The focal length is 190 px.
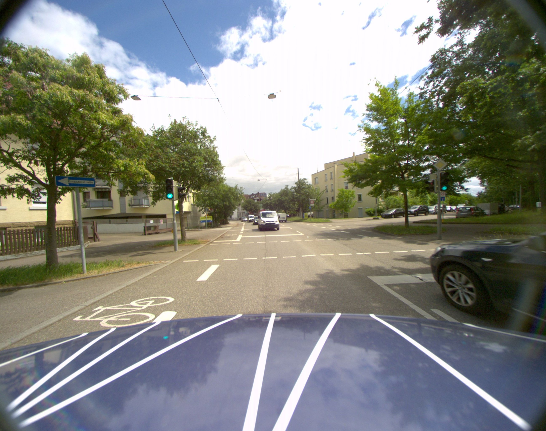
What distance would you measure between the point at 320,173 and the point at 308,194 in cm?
1479

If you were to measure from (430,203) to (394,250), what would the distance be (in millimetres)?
56932

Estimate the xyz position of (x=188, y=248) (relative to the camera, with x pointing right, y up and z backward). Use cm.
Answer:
(-472, -168, -1056)

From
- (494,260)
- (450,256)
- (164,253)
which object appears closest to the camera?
(494,260)

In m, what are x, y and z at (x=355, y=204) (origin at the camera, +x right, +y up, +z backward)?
(17.90, 2.80, -41.89)

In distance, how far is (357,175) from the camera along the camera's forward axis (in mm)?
13625

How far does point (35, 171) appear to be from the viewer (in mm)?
5679

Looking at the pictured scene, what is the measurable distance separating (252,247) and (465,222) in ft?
63.8

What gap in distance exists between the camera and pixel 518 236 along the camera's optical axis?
9267mm

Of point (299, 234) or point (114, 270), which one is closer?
point (114, 270)

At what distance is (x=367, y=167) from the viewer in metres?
14.4

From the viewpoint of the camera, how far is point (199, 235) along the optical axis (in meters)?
18.6

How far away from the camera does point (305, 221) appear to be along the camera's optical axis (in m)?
34.9

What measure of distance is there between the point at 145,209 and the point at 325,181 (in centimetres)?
3826

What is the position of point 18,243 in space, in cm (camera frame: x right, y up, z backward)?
(-1410, -143, -1058)

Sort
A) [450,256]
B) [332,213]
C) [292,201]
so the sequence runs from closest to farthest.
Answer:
[450,256] → [292,201] → [332,213]

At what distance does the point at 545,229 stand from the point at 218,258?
61.0 feet

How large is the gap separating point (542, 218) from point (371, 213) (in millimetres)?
22909

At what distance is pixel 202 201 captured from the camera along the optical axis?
31.3 m

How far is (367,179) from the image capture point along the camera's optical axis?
46.1ft

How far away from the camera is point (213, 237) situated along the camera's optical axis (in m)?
15.5

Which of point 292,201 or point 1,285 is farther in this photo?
point 292,201

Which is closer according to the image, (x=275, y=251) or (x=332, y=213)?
(x=275, y=251)
